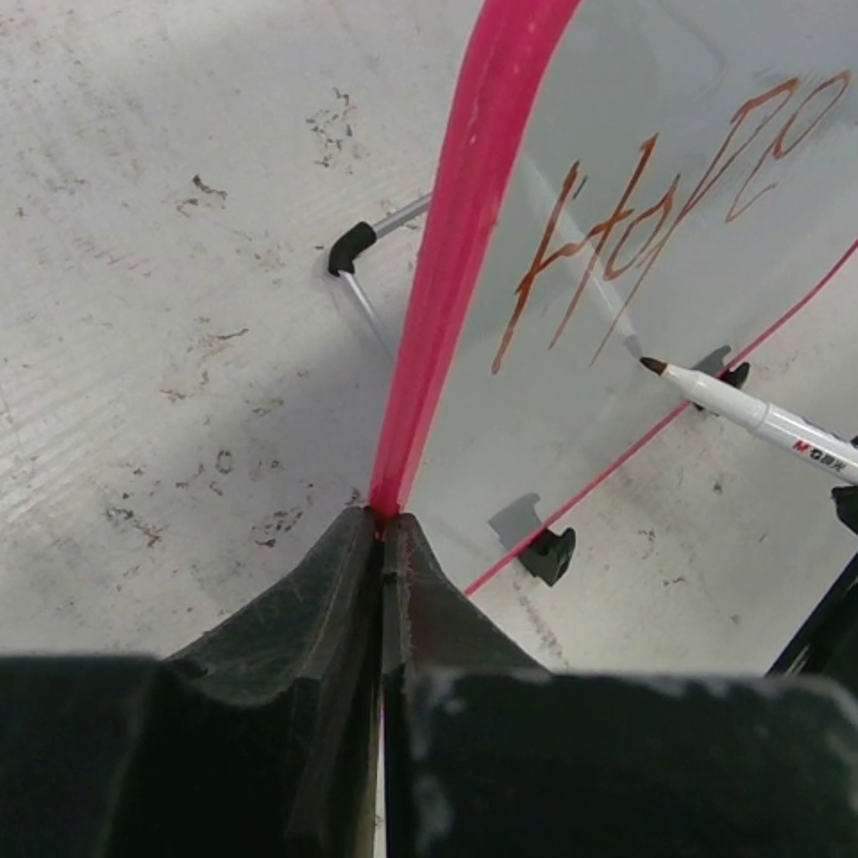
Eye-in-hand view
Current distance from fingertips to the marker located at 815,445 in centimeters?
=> Approx. 13.0 centimetres
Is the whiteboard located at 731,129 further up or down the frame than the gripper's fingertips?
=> Up
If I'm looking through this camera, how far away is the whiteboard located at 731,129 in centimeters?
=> Approx. 12.5 centimetres
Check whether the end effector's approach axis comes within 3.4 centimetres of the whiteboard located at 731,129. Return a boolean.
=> False
